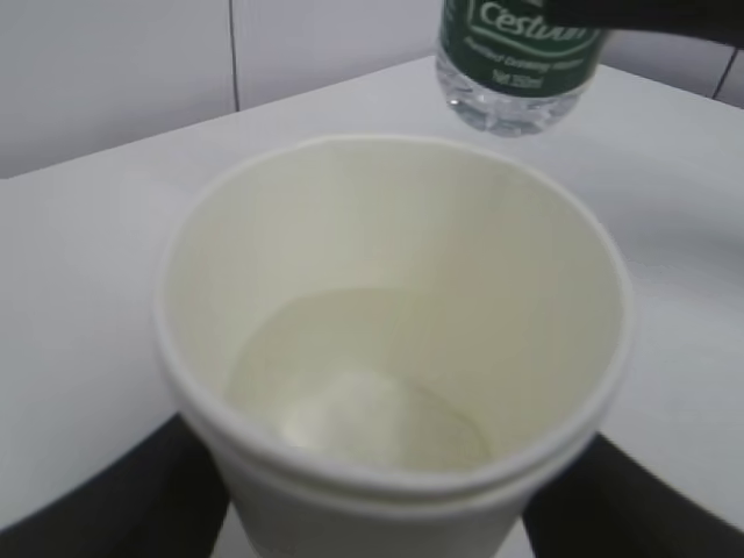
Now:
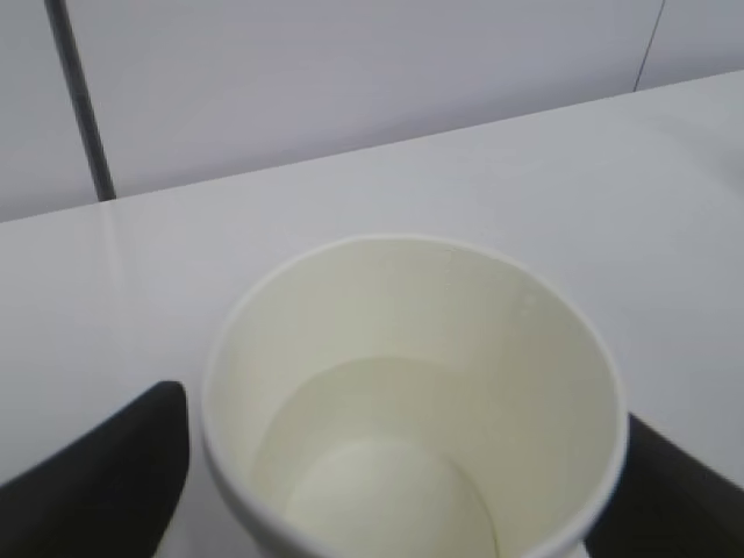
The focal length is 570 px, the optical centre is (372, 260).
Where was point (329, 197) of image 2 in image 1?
out of view
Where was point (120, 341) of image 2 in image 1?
out of view
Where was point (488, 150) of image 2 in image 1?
[14, 202]
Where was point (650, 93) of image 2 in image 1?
[246, 114]
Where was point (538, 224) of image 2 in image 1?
[28, 293]
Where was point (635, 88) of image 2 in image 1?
[238, 109]
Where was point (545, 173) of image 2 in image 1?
[74, 223]
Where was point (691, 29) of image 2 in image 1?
[279, 46]
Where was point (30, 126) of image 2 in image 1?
out of view
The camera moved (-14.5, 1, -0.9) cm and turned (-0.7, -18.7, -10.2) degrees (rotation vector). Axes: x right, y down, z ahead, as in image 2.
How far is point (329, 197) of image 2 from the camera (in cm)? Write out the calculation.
Match in image 1: out of view, so can't triangulate
Depth ~ 30.2 cm
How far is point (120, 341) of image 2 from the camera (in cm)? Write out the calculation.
Match in image 1: out of view, so can't triangulate
Depth ~ 21.4 cm
